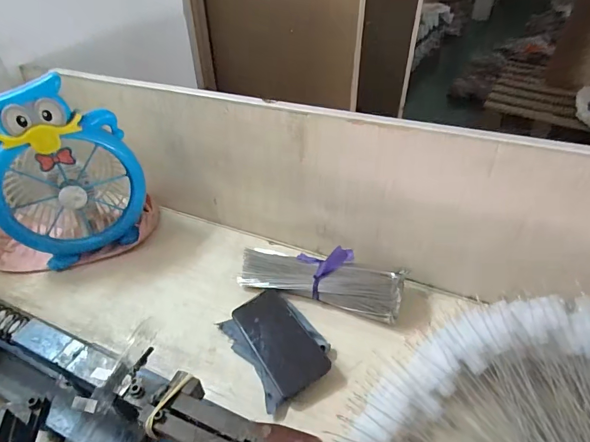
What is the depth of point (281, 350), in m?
0.54
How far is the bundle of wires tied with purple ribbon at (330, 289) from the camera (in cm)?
59.6
